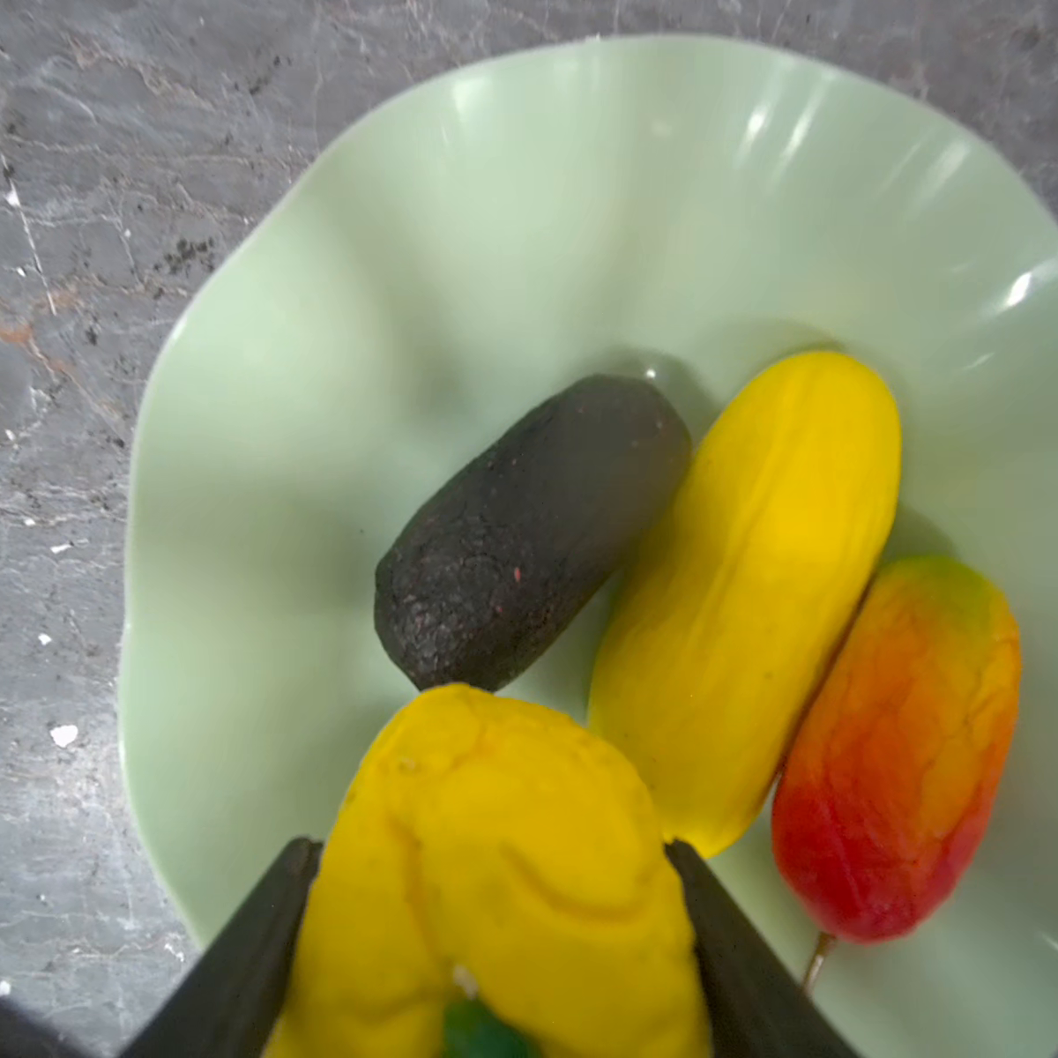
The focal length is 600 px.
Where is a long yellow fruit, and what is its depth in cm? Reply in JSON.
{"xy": [740, 597], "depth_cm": 13.0}
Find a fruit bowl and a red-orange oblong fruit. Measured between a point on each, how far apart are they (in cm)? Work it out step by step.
Fruit bowl: pixel (669, 211), depth ≈ 14.0 cm
Red-orange oblong fruit: pixel (898, 755), depth ≈ 12.2 cm
Difference in the image plane ≈ 12.1 cm
Depth difference = 14.0 - 12.2 = 1.8 cm
Total distance = √(difference in the image plane² + depth difference²) = √(12.1² + 1.8²) = 12.2 cm
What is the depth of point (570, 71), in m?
0.12
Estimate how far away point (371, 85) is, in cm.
18.4
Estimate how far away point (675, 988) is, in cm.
7.0
